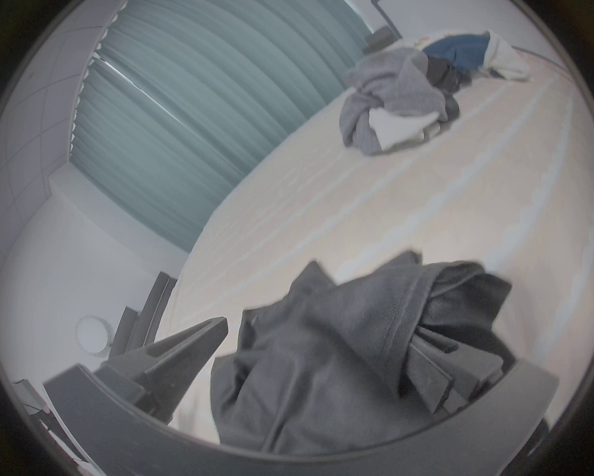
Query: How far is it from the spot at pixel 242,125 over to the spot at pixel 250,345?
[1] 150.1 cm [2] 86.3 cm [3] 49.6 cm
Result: 1
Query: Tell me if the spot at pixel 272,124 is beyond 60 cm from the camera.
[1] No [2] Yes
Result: 2
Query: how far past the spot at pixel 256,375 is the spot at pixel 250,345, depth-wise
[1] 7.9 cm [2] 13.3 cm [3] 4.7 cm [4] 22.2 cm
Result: 3
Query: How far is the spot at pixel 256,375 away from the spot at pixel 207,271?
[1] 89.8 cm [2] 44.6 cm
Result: 2
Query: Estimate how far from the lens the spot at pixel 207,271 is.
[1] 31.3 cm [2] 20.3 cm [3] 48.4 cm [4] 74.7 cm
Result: 3
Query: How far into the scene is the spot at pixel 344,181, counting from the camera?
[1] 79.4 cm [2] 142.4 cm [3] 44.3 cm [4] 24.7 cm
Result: 4
